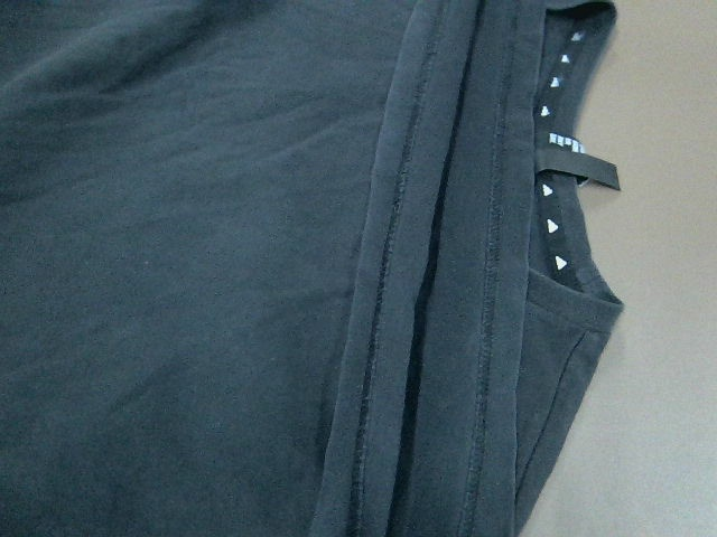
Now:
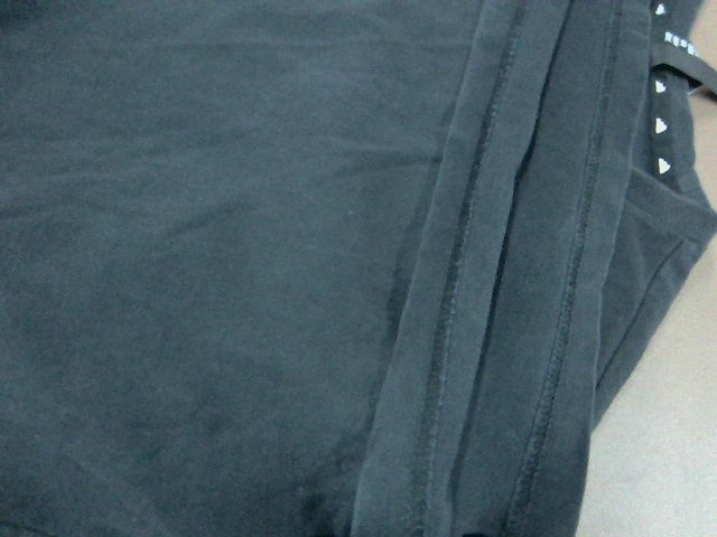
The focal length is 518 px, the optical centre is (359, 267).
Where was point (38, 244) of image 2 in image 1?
[3, 433]
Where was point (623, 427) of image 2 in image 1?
[555, 520]
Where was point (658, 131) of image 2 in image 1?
[550, 231]
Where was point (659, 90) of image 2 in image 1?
[546, 193]
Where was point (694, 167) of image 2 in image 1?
[590, 257]
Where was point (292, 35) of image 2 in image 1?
[210, 201]
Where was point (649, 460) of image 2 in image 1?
out of view
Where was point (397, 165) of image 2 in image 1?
[313, 305]
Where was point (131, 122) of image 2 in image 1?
[76, 306]
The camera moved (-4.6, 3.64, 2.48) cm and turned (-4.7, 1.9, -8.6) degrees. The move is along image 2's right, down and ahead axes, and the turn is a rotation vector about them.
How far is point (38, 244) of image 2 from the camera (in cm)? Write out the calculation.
Same point in image 1: (3, 433)
Lens distortion: small
Corrected for the turn = (3, 433) rotated by (4.7, -1.9, 8.6) degrees = (-34, 335)
Disparity in y = 335 - 244 = 91 px
Pixels from centre = 335 - 267 = 68 px
Depth = (focal length · move down - pixels from centre · move ahead) / disparity = (518 · 3.64 - 68 · 2.48) / 91 = (1885.52 - 168.64) / 91 = 1716.88 / 91 = 18.9 cm
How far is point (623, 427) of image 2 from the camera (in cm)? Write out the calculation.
Same point in image 1: (555, 520)
Lens distortion: small
Corrected for the turn = (555, 520) rotated by (4.7, -1.9, 8.6) degrees = (494, 491)
Disparity in x = 494 - 623 = -129 px
Pixels from centre = 494 - 359 = 135 px
Depth = (focal length · move right - pixels from centre · move ahead) / disparity = (518 · (-4.6) - 135 · 2.48) / (-129) = (-2382.8 - 334.8) / (-129) = -2717.6 / (-129) = 21.1 cm
